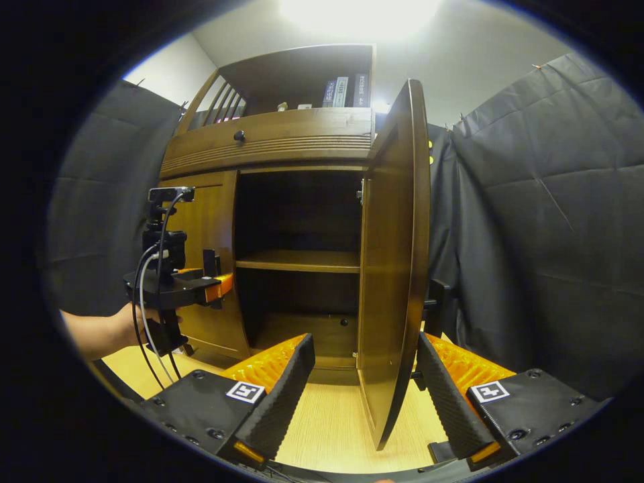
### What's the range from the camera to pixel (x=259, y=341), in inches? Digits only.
22.2

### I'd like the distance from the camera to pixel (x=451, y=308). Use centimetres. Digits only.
98.3

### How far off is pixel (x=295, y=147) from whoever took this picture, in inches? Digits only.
16.1

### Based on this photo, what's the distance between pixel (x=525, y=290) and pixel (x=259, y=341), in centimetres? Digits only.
96.4

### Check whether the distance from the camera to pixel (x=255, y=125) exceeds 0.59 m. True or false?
False.

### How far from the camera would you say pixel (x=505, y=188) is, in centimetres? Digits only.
64.3

